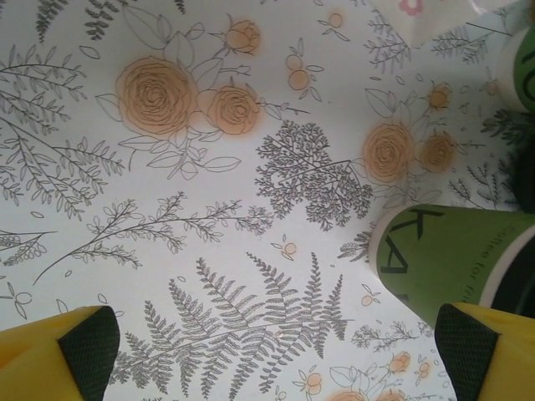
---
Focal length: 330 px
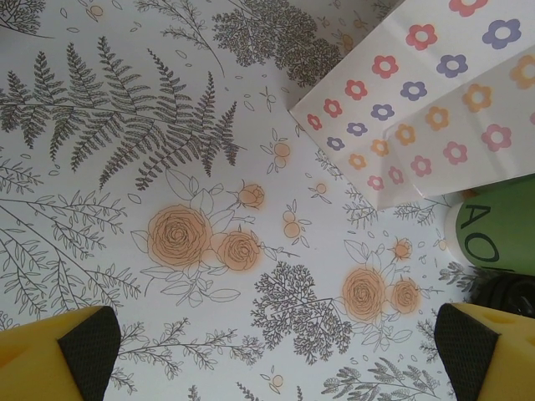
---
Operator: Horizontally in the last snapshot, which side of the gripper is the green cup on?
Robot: right
